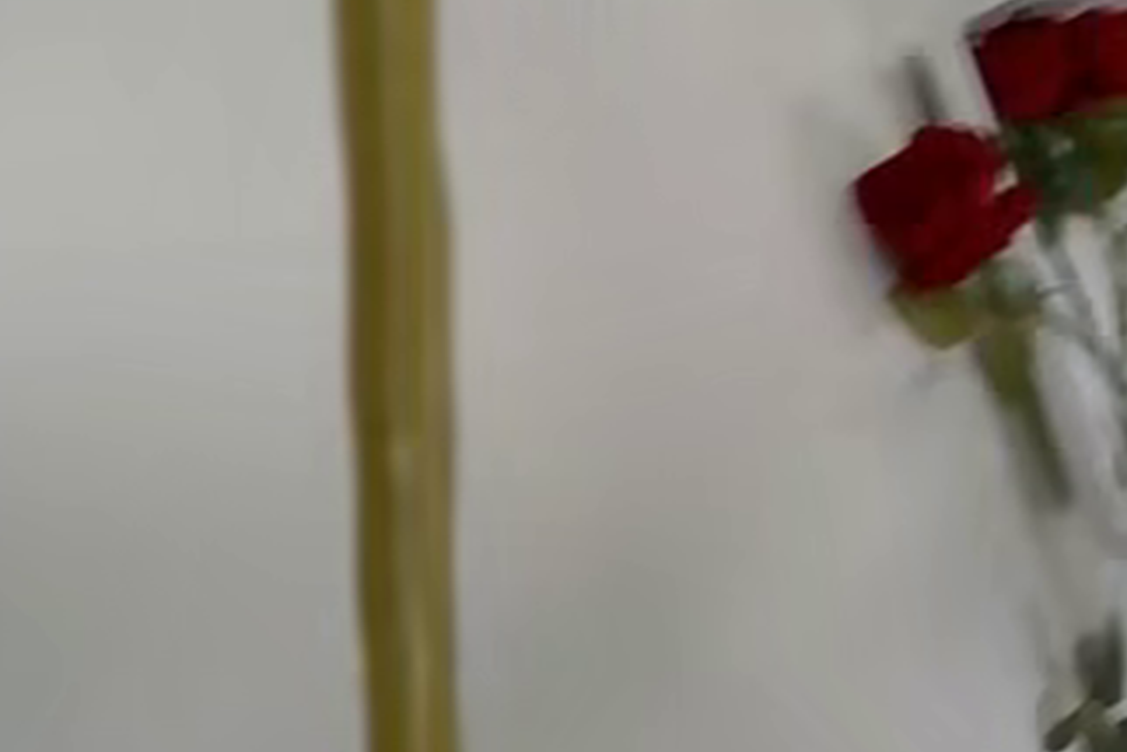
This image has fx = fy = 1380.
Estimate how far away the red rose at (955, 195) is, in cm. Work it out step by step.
Actual span ≈ 8.0 cm
Opposite edges: (881, 247), (1004, 161)
Apparent span = √((1004 − 881)² + (247 − 161)²) = 150 px
Depth = focal length × actual span / apparent span = 1380 × 8.0 / 150 = 73.6 cm
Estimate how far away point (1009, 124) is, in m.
0.878
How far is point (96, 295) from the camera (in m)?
0.429
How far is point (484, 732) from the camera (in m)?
0.488
